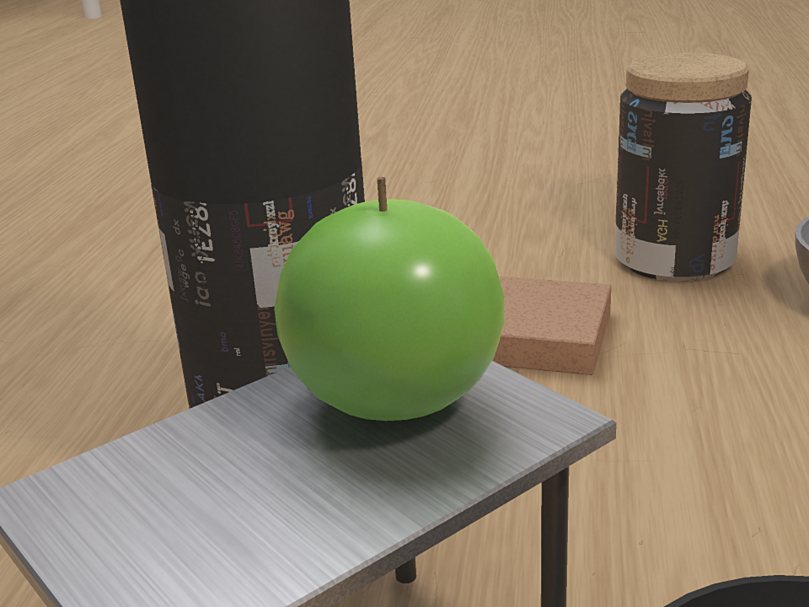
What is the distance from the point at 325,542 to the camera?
27.2 cm

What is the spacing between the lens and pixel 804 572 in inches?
16.21

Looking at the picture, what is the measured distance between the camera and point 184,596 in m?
0.256

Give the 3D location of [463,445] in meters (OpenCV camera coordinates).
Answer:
(0.018, 0.043, 0.310)

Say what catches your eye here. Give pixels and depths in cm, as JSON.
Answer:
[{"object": "jar", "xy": [681, 164], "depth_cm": 62.6}]

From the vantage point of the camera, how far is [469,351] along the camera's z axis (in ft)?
0.978

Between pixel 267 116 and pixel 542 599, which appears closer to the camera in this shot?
pixel 542 599

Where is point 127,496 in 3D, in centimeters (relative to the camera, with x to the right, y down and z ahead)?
(-8.0, 5.6, 29.5)

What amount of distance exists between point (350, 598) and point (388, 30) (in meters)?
1.204

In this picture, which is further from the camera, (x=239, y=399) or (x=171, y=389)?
(x=171, y=389)

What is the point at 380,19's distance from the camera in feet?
5.192

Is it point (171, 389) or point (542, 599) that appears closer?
point (542, 599)

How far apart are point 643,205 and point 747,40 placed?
0.766 m

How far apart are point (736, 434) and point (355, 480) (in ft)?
0.899

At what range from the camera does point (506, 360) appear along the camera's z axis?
574mm

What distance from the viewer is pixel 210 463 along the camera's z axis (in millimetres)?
309

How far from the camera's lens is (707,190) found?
0.633 metres

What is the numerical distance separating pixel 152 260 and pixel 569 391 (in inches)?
13.72
